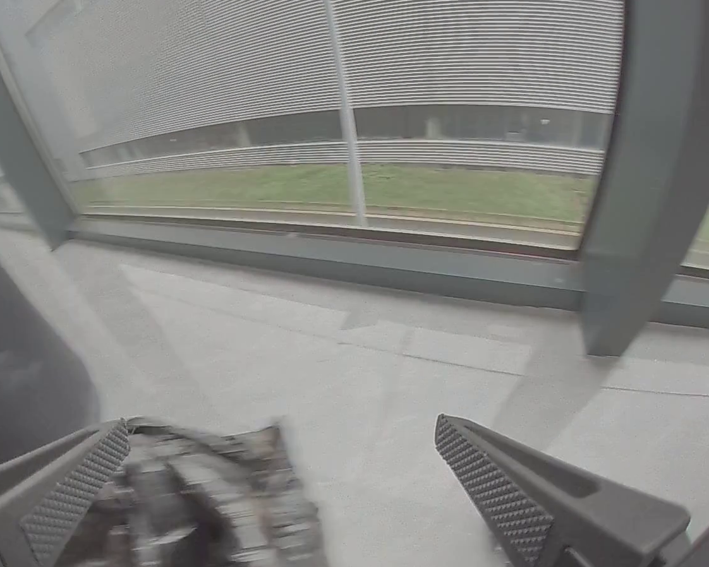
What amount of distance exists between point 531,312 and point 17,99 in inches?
53.63

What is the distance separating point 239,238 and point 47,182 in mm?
751

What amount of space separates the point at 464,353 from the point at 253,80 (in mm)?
527

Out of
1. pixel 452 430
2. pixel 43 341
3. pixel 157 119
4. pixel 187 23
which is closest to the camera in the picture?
pixel 452 430

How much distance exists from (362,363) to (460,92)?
0.395m

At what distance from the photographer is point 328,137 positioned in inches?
19.83

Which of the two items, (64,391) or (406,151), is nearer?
(64,391)

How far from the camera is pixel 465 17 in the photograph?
1.092 feet

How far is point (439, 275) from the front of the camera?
1.683ft

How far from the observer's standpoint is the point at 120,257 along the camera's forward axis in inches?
28.17

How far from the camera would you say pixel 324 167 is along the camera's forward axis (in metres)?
0.542

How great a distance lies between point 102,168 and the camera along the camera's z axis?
67.5 cm

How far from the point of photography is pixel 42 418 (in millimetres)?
265

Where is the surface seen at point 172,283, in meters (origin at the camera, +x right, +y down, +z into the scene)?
(-0.382, 0.005, 0.622)

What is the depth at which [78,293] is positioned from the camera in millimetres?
627

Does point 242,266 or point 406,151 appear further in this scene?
point 242,266

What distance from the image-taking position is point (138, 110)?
20.90 inches

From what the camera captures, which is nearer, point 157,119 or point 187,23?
point 187,23

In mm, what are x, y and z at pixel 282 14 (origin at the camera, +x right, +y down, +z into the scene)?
(-83, -383, 370)

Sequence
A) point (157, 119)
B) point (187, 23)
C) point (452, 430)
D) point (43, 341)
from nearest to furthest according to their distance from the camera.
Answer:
point (452, 430) → point (43, 341) → point (187, 23) → point (157, 119)

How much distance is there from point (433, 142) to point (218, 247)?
0.453 m

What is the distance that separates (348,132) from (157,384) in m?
0.507

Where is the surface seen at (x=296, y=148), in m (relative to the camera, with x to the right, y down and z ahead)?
(-0.094, -0.232, 0.530)
